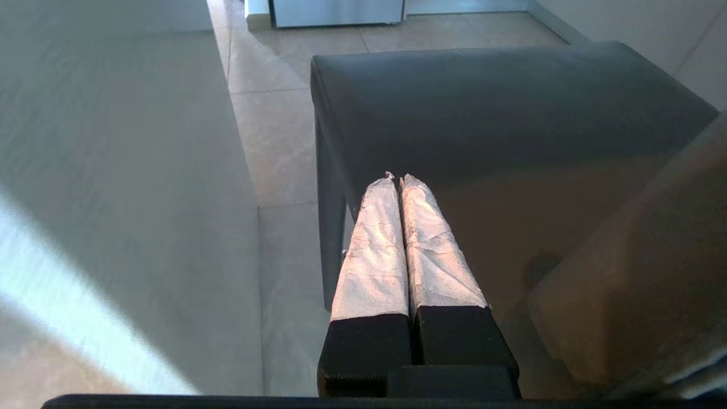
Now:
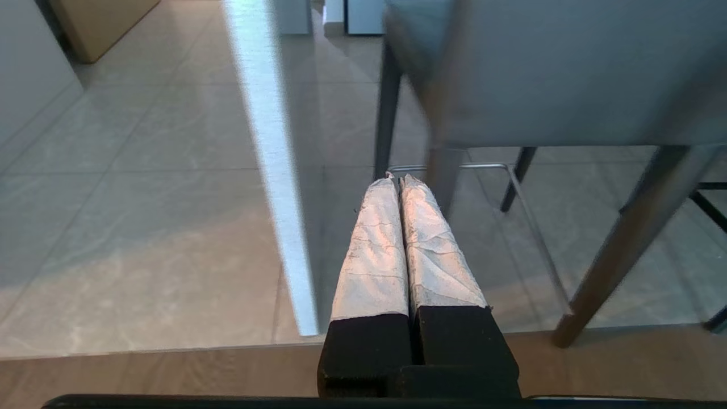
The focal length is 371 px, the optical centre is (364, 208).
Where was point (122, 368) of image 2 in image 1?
out of view
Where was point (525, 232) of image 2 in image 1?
hidden
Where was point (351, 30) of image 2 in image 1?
[279, 23]
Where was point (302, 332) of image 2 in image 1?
out of view
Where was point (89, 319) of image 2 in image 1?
out of view
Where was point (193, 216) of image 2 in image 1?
hidden
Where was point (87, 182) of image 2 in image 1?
out of view
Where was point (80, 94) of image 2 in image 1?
out of view
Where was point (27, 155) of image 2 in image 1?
out of view
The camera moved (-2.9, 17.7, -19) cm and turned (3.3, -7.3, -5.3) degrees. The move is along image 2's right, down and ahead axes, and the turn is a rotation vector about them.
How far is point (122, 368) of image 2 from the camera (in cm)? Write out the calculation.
Match in image 1: out of view, so can't triangulate
Estimated depth ≈ 75.9 cm
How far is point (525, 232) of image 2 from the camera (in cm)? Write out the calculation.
Match in image 1: hidden, so can't triangulate
Estimated depth ≈ 106.1 cm
